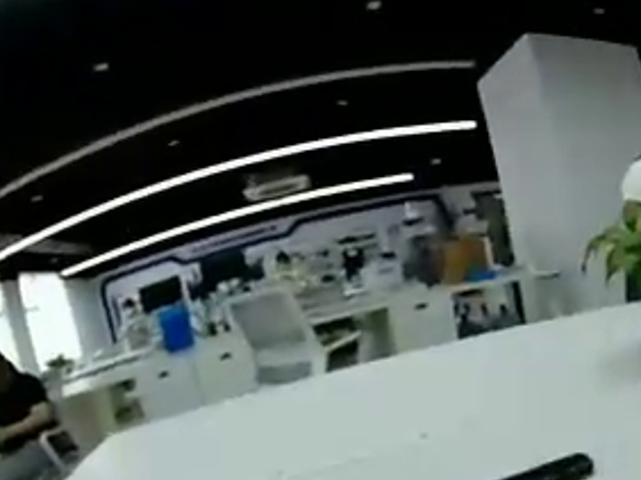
depth reading for the spot at pixel (80, 240) ... 516cm
the spot at pixel (403, 330) to the spot at pixel (73, 287) straight line ... 424cm
distance the spot at pixel (433, 249) to the spot at pixel (80, 240) ... 404cm
depth reading for the spot at pixel (73, 287) ... 520cm
farther from viewpoint the spot at pixel (260, 412) vs the spot at pixel (403, 330) ... the spot at pixel (403, 330)
3D distance between the spot at pixel (260, 412) and the spot at pixel (394, 392) ... 29cm
